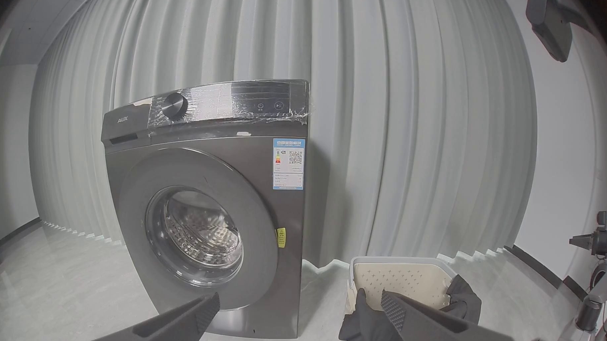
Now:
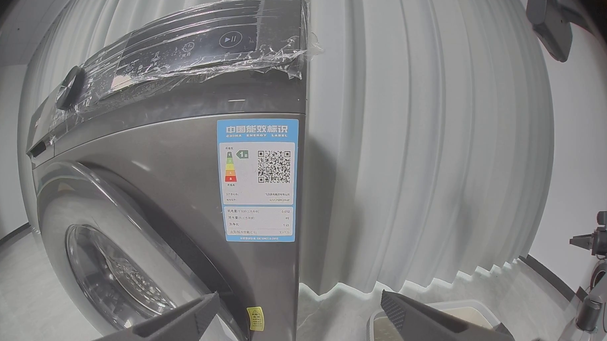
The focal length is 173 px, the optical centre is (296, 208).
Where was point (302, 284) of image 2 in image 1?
[304, 260]
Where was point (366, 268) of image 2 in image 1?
[356, 244]
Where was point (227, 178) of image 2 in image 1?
[276, 161]
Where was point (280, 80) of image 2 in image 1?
[298, 124]
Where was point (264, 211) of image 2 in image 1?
[290, 175]
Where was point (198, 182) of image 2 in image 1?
[263, 163]
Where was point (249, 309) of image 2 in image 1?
[278, 231]
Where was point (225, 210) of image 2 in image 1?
[274, 175]
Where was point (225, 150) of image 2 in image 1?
[276, 150]
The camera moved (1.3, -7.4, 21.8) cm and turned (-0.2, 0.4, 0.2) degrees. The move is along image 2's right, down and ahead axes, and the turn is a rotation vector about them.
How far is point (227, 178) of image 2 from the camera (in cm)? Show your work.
Same point in image 1: (276, 161)
Lens distortion: small
Without the rotation = (276, 161) rotated by (0.2, -0.4, -0.2) degrees = (275, 160)
Shift in x = 275 - 227 = 48 px
Pixels from centre = 275 - 296 = -21 px
Depth = (focal length * move right - pixels from centre * move ahead) / shift = (173 * 1.3 - (-21) * 21.8) / 48 = (224.9 - (-457.8)) / 48 = 682.7 / 48 = 14.2 cm
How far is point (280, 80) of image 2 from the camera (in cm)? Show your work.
Same point in image 1: (298, 124)
Lens distortion: too large to triangulate
Estimated depth ≈ 11.5 cm
